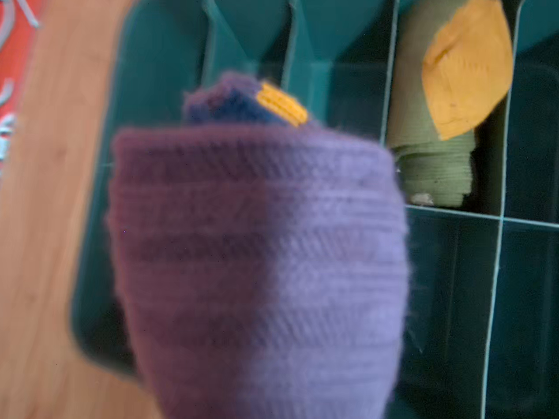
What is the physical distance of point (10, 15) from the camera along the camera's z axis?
34.1 centimetres

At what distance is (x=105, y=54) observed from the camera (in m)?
0.311

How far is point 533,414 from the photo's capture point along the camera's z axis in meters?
0.197

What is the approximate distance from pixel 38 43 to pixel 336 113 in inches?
14.69

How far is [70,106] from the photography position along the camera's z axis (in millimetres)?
320

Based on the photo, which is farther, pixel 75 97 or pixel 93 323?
pixel 75 97

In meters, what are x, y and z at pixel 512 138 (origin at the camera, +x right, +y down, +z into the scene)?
(0.162, -0.047, 0.208)

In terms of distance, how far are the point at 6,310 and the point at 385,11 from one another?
1.479ft

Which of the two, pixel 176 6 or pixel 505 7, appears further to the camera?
pixel 176 6

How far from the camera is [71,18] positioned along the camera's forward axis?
32.8 centimetres

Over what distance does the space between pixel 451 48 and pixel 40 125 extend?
0.407 metres

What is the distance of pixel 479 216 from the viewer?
157mm

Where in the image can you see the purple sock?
(258,266)

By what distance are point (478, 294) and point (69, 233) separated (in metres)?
0.360

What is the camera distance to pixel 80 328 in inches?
7.70

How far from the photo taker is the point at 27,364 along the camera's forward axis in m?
0.313

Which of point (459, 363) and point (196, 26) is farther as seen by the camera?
point (196, 26)

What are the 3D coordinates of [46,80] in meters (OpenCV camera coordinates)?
(-0.274, -0.142, 0.333)
